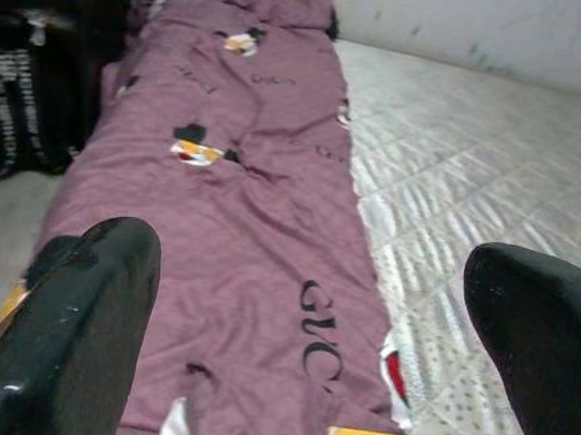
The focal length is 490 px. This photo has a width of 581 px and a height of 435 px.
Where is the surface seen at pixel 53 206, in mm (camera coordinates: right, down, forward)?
(-311, -15, 636)

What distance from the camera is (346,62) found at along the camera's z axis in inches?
48.33

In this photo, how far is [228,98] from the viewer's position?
882mm

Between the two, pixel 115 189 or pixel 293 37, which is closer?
pixel 115 189

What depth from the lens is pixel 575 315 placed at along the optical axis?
0.07 meters

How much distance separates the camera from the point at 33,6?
0.96 meters

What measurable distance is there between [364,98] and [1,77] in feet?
2.57

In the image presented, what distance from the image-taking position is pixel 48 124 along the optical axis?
113.2 cm

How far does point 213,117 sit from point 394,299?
16.79 inches

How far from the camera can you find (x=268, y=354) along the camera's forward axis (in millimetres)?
482

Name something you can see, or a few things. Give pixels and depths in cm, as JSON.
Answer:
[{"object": "black bag", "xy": [17, 88], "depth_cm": 105.7}]

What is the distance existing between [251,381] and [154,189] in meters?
0.33

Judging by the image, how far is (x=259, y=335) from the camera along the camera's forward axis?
50.2cm

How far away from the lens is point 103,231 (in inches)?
3.55

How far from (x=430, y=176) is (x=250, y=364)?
21.59 inches

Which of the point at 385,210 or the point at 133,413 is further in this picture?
the point at 385,210

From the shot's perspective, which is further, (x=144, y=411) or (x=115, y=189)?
(x=115, y=189)

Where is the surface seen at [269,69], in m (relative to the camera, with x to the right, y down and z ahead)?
(-0.044, -0.305, 1.002)
